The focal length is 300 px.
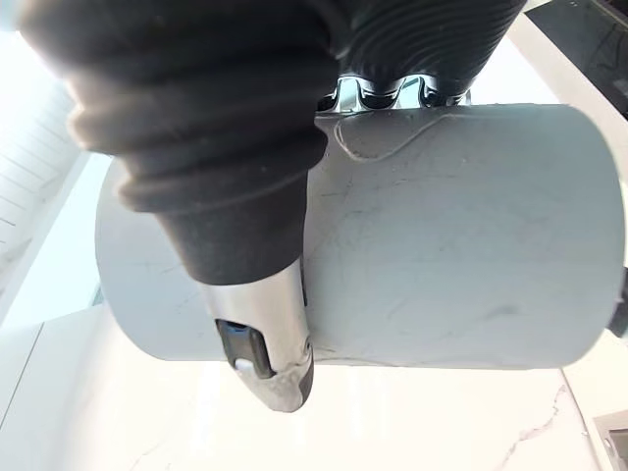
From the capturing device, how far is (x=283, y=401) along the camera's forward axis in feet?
0.25

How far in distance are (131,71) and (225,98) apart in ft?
0.04

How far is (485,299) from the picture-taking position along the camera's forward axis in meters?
0.08

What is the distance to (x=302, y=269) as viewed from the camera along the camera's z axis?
78mm

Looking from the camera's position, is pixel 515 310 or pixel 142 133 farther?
pixel 515 310

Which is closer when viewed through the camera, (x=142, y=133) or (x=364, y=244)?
(x=142, y=133)

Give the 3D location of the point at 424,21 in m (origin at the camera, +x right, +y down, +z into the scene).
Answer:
(0.023, -0.044, 0.057)

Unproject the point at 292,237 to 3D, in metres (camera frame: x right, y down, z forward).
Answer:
(-0.003, -0.002, 0.061)

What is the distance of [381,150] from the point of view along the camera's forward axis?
8.1 cm

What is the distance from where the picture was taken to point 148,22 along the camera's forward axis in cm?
3.6

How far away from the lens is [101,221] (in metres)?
0.09

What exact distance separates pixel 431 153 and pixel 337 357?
0.06 meters

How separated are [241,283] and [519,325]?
75 millimetres

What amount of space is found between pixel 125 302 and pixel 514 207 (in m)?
0.12

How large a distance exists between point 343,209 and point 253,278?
32 mm

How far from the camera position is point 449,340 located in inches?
3.29

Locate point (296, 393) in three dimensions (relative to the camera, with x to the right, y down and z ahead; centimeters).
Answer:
(-0.2, 3.8, 7.7)

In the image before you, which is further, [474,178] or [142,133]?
[474,178]

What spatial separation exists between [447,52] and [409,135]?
0.065ft

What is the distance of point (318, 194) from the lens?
80mm

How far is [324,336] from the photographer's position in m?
0.09
